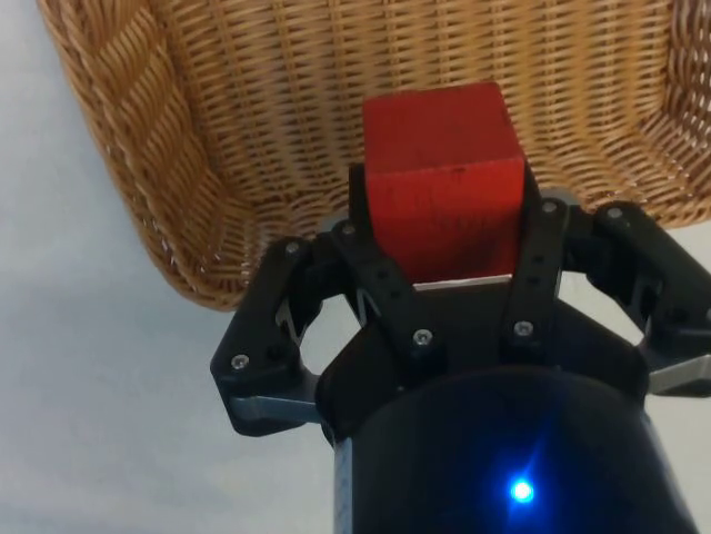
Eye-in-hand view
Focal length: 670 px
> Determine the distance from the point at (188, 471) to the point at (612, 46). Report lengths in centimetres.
approx. 42 cm
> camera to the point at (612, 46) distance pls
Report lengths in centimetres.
approx. 33 cm
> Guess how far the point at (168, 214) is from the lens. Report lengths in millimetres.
approx. 316 mm
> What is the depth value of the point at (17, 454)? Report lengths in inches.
approx. 20 in
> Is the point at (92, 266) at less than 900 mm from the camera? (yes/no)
yes
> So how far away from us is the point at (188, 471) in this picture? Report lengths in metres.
approx. 0.53 m
